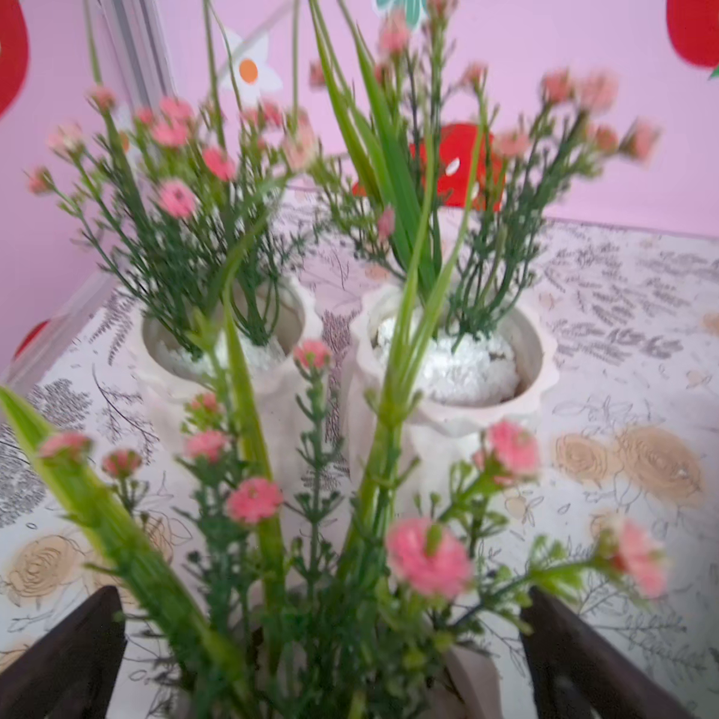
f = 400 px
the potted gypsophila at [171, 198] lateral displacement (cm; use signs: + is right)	-4.4
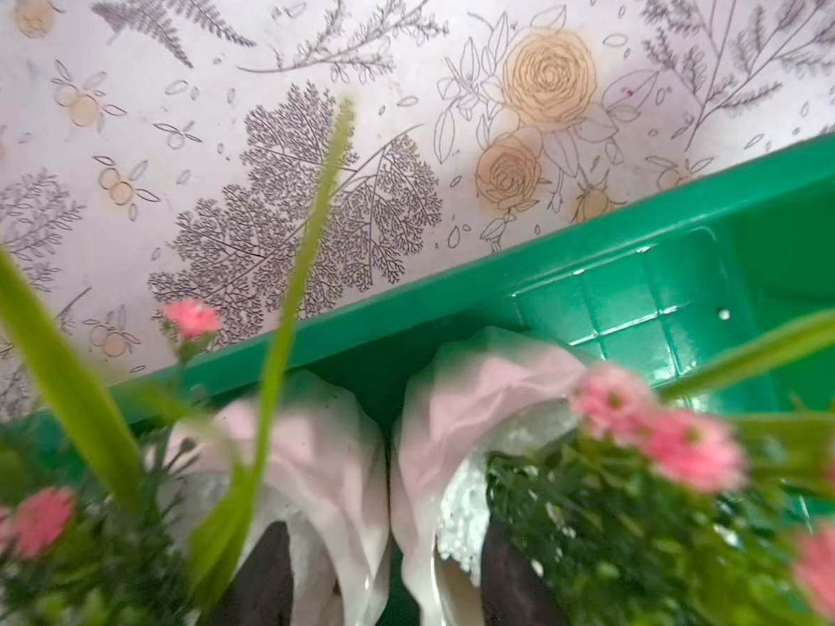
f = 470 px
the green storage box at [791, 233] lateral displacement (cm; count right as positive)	13.2
